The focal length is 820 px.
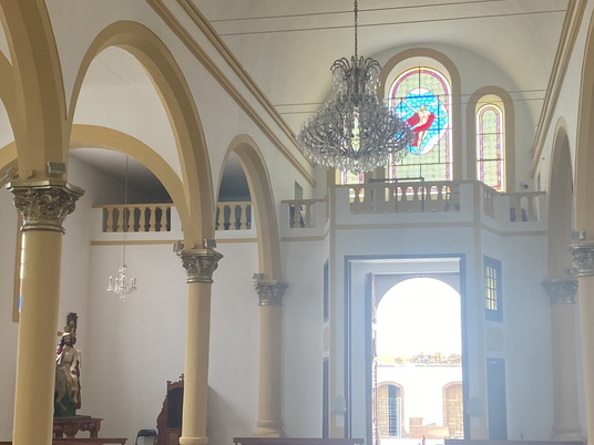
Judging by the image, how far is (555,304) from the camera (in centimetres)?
1713

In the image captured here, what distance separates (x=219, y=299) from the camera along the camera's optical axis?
63.3 ft

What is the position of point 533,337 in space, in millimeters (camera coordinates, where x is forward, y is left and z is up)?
(17985, -5284, -2561)

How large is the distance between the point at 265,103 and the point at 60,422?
762 centimetres

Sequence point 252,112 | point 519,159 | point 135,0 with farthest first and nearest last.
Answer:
point 519,159, point 252,112, point 135,0

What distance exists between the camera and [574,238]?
43.1 ft

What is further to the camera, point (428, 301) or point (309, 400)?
point (428, 301)

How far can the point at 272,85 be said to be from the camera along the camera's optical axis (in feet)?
55.5

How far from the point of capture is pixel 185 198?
13.6m

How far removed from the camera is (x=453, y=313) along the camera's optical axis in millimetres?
31336

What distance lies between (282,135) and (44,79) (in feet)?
32.6

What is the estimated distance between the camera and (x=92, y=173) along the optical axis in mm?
20842

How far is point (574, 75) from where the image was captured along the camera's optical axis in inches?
491

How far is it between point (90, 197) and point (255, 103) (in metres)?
6.48

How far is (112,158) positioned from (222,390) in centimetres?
626

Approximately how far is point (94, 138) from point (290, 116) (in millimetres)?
5981

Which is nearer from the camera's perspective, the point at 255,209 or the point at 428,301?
the point at 255,209

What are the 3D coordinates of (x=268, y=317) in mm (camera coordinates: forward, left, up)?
(17909, 614, -2082)

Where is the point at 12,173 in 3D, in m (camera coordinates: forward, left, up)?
(9.77, 3.31, 0.57)

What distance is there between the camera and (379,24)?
18429 millimetres

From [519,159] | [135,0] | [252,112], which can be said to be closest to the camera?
[135,0]

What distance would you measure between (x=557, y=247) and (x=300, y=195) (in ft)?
21.9
